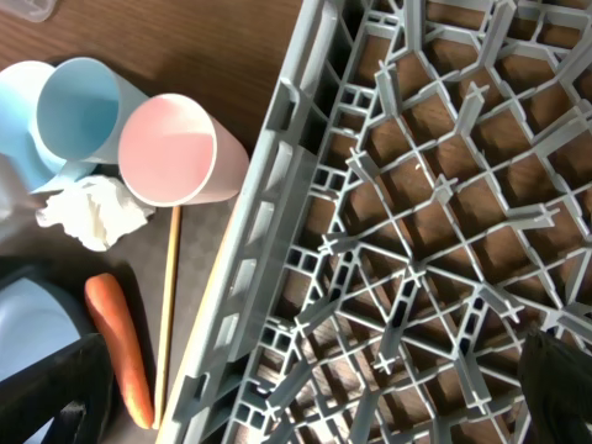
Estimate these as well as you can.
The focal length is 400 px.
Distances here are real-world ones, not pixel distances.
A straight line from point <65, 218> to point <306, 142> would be 23 centimeters long.
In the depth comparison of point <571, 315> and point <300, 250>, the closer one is point <571, 315>.
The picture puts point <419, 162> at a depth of 29 centimeters.
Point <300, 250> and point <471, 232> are 13 centimeters apart.
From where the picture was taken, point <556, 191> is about 27 centimeters away.
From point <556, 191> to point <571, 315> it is 9 centimeters.
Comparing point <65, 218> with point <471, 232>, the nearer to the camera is point <471, 232>.
